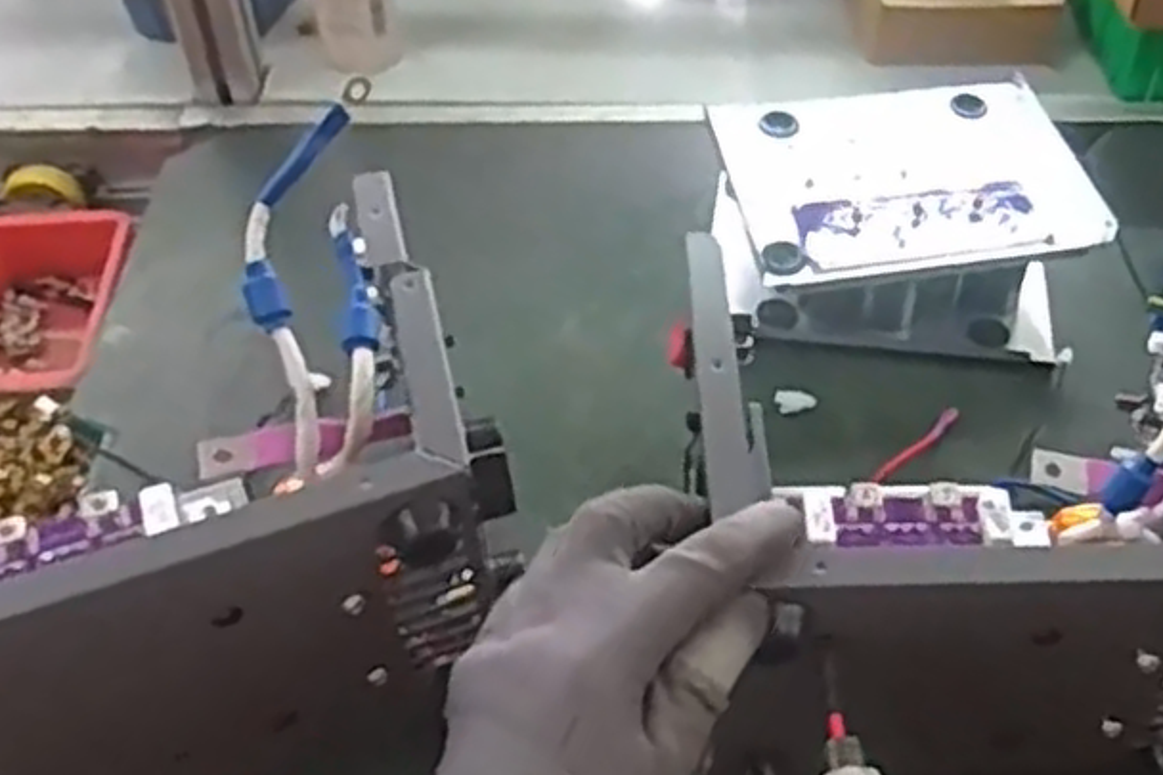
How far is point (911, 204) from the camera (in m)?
0.683
